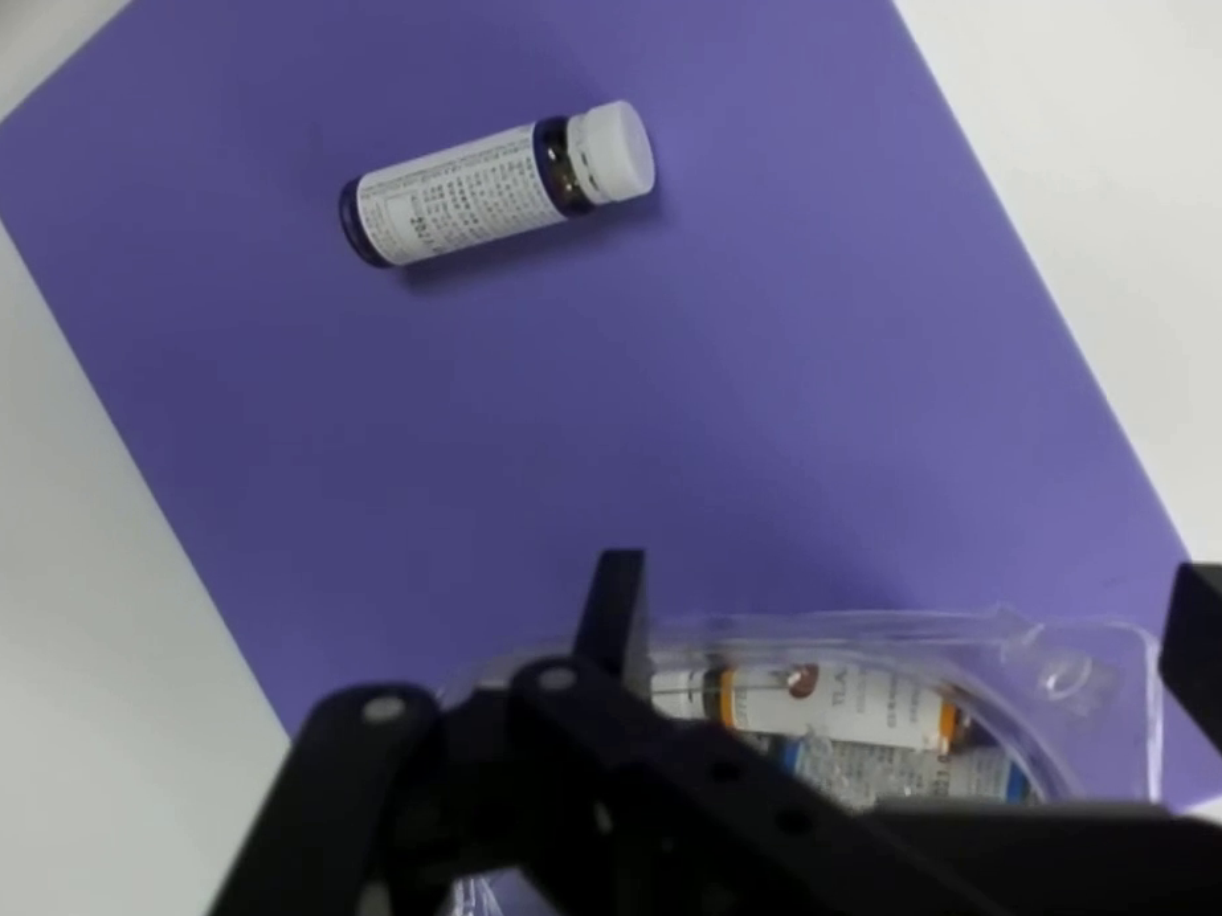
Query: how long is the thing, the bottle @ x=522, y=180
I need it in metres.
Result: 0.081 m
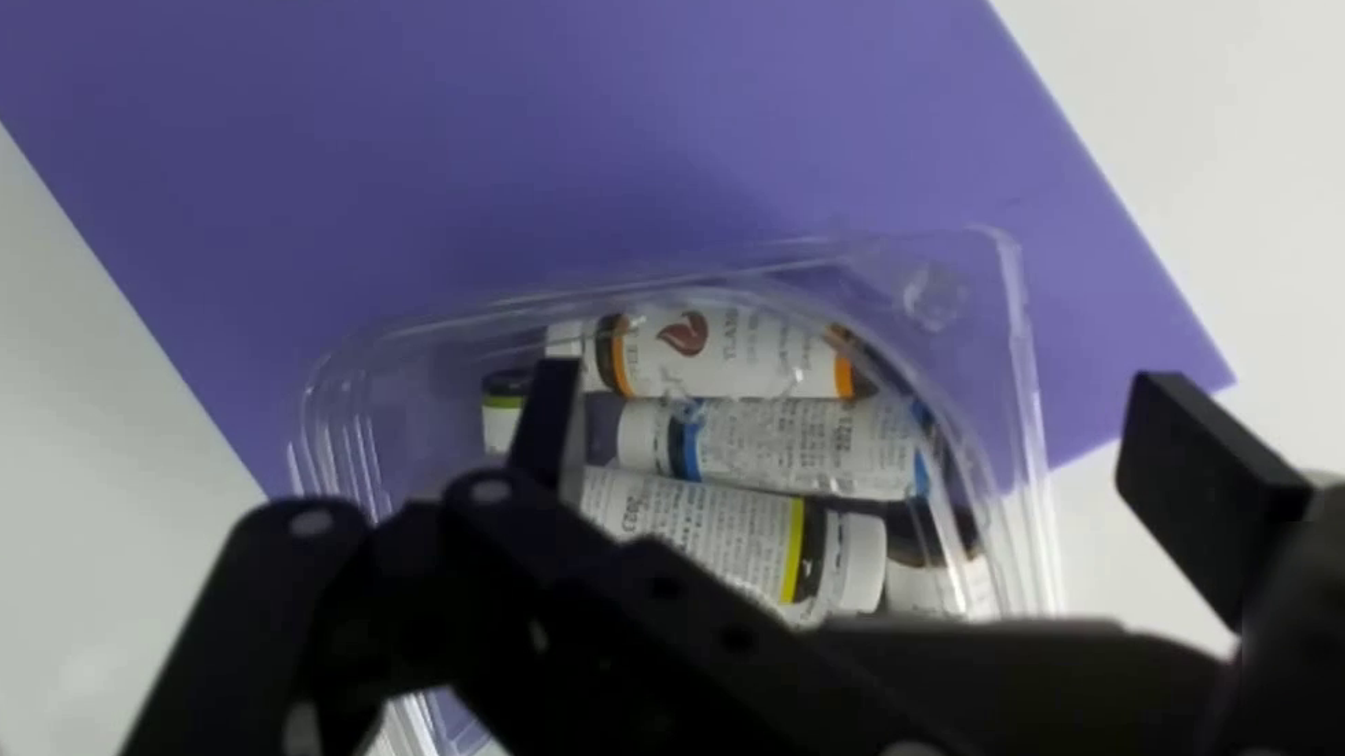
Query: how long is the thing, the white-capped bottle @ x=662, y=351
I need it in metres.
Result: 0.073 m
